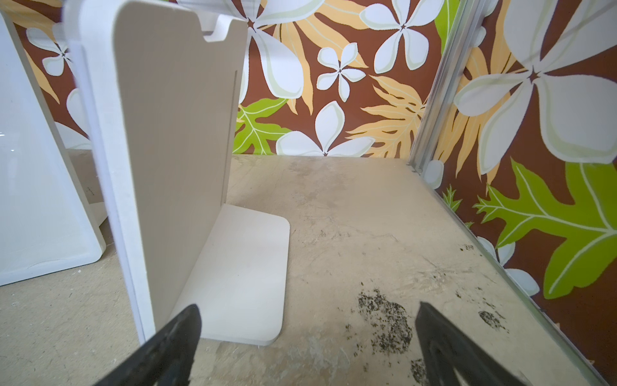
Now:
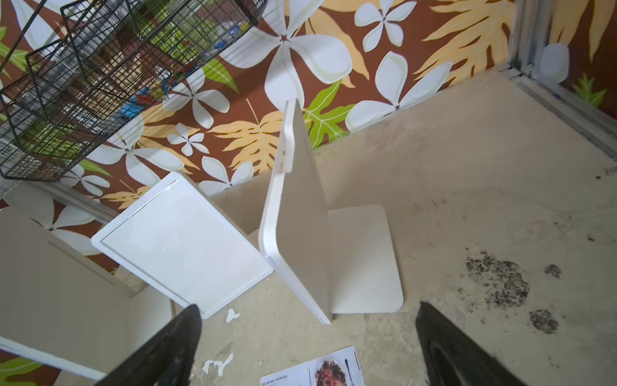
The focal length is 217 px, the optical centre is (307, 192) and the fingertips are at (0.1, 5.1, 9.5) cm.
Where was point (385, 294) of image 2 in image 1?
[260, 316]
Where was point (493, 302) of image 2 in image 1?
[378, 346]
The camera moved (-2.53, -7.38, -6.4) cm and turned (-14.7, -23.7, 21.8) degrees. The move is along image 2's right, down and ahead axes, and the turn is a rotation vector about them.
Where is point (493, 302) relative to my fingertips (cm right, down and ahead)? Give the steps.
Match in image 1: (378, 346)
Lens distortion: small
With the camera's turn undone = (378, 346) rotated by (14.7, 23.7, -21.8) degrees = (536, 248)
Shift in y = 248 − 302 = -54 px
Pixels from centre = 248 − 192 = 56 px
Depth = (focal length × move down − pixels from centre × move ahead) / shift = (217 × (-7.38) − 56 × (-6.4)) / (-54) = (-1601.46 − (-358.4)) / (-54) = -1243.06 / (-54) = 23.0 cm
Right of the camera ≈ 19.8 cm
Down from the camera ≈ 10.9 cm
Offset = (right, down, depth) − fingertips = (19.8, 10.9, 23.0) − (0.1, 5.1, 9.5) = (19.7, 5.8, 13.5) cm
If I closed now, would that point be between the fingertips? no
